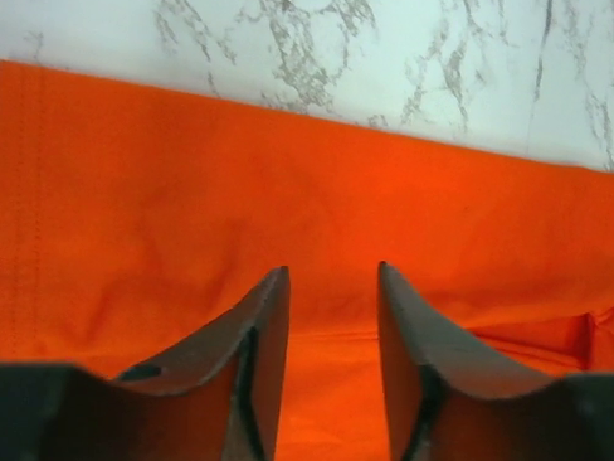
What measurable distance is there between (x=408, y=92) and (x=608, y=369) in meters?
0.25

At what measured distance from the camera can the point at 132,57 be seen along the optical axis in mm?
217

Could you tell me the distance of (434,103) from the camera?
285 millimetres

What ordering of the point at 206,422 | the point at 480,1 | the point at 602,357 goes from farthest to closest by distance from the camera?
the point at 602,357
the point at 480,1
the point at 206,422

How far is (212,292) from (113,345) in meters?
0.04

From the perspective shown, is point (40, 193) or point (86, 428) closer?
point (86, 428)

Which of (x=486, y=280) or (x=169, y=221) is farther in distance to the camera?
(x=486, y=280)

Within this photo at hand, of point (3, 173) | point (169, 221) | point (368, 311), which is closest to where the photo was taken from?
point (3, 173)

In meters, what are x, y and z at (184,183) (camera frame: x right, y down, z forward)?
(-0.055, -0.021, 0.225)

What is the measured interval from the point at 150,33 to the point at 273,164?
8.0cm

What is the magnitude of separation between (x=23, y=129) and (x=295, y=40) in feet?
0.42

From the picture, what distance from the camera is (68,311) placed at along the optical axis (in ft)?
0.68

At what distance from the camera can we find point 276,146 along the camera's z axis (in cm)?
24.2

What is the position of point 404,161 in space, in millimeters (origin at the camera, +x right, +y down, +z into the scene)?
(55, -39, 275)

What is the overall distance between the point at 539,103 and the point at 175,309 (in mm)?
265

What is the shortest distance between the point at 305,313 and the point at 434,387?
179 millimetres

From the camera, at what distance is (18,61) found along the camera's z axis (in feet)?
0.66

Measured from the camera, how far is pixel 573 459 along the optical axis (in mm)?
38

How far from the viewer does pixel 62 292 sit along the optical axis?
0.20 m

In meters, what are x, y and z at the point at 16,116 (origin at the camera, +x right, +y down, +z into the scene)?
(-0.109, -0.043, 0.189)

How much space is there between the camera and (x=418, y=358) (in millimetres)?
86

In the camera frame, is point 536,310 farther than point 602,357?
No

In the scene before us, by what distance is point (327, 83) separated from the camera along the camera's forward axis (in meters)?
0.26
